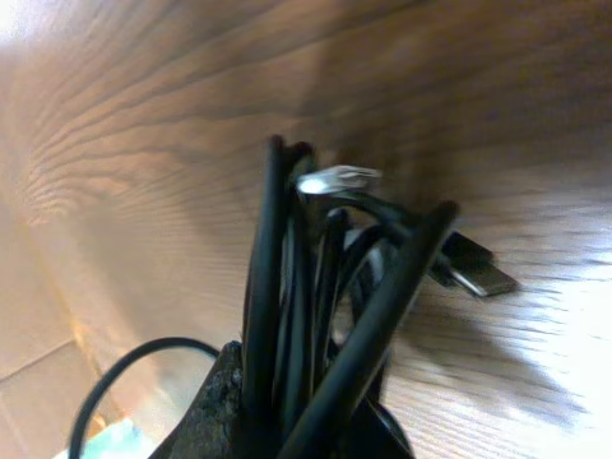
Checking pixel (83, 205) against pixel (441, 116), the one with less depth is pixel (441, 116).
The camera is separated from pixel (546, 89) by 3in.
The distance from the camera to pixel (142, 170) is 10in.
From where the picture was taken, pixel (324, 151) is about 5in away.
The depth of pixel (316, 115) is 5in.
